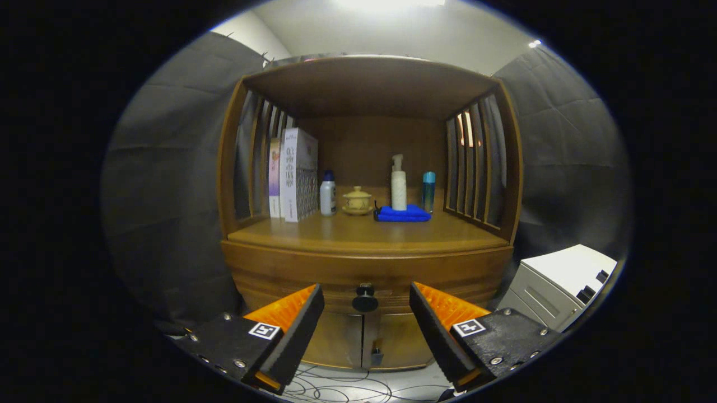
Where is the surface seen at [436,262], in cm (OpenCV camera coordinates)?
(11.2, 9.4, 25.4)

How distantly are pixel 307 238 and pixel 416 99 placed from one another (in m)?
0.46

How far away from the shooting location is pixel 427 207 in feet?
1.65

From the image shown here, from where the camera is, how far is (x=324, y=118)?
55.4 centimetres

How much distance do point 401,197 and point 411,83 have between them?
1.133 feet

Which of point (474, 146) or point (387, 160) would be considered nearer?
point (474, 146)

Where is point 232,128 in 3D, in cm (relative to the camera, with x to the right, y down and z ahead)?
(-25.2, -17.9, 25.4)

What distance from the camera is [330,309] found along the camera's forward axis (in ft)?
0.90

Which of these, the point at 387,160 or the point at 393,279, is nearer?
the point at 393,279

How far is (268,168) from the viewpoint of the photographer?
41.9 cm

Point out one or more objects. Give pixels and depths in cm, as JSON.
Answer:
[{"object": "countertop stand boxes", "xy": [297, 174], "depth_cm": 39.4}, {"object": "round black knob", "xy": [364, 298], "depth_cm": 22.0}, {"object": "teal bottle", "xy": [428, 191], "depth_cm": 48.9}, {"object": "small white bottle", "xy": [327, 193], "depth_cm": 46.7}, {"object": "blue cloth", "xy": [402, 214], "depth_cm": 44.0}, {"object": "white pump bottle", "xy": [398, 183], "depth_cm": 50.2}]

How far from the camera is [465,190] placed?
1.430 feet

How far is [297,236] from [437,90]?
18.72 inches

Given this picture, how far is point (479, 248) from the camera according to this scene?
0.26m

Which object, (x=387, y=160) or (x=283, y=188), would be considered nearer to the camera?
(x=283, y=188)

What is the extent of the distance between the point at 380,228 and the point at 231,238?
11.73 inches

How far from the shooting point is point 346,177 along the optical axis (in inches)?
23.11

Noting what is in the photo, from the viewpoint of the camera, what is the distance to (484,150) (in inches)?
12.87
